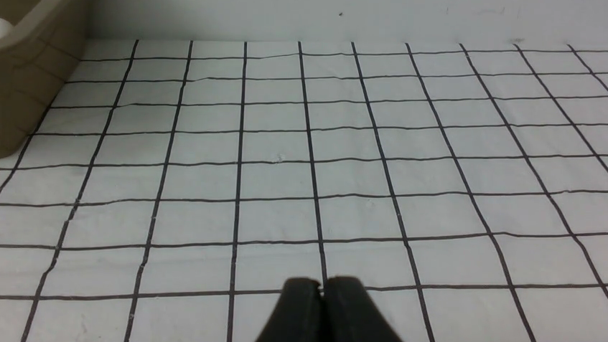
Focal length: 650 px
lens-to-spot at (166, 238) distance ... 37cm
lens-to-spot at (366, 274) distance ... 34cm
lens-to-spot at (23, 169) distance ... 42cm
